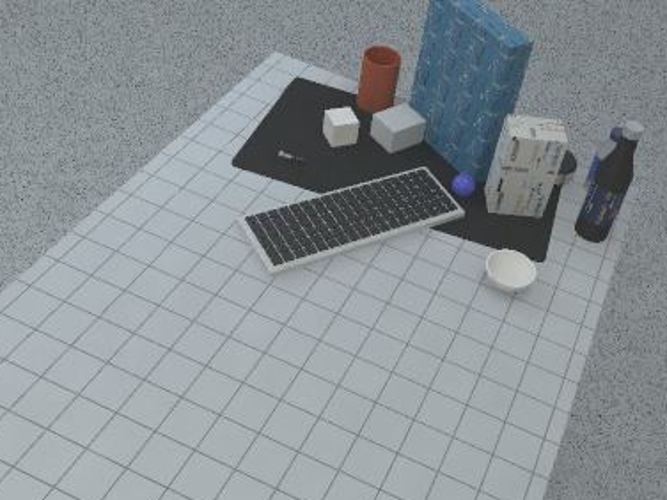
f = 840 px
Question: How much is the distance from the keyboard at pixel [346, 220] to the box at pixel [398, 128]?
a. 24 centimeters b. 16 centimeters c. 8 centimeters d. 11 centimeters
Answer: a

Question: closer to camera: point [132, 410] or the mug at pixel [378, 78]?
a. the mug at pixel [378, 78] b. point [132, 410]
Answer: b

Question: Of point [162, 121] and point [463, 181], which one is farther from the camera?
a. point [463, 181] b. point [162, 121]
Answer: b

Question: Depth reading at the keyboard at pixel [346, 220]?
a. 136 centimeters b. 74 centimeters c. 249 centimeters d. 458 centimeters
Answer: a

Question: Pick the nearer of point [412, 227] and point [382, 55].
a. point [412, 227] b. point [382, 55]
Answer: a

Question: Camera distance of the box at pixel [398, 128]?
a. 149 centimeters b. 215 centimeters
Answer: a

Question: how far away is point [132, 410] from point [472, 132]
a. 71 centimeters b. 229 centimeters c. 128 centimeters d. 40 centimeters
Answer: a

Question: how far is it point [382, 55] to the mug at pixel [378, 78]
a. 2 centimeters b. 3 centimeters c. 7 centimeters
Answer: c

